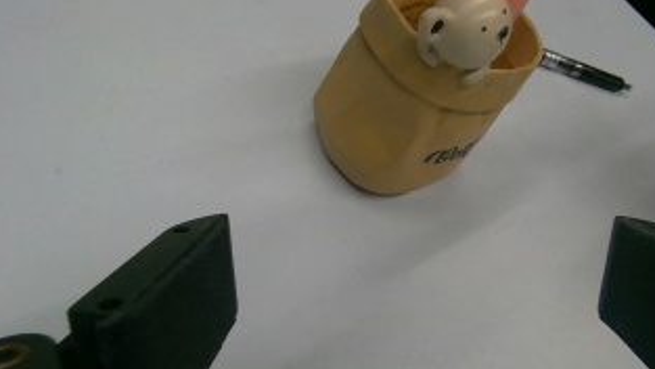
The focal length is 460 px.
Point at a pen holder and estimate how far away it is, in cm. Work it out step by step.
Pixel: (402, 118)
Edge pixels: (344, 46), (486, 126)
Apparent size = √((486 - 344)² + (126 - 46)²) = 163 px
Physical size ≈ 7.0 cm
Distance = focal length × physical size / apparent size = 460 × 7.0 / 163 = 19.8 cm
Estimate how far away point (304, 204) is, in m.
0.202
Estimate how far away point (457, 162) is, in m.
0.220
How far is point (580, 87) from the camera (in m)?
0.353
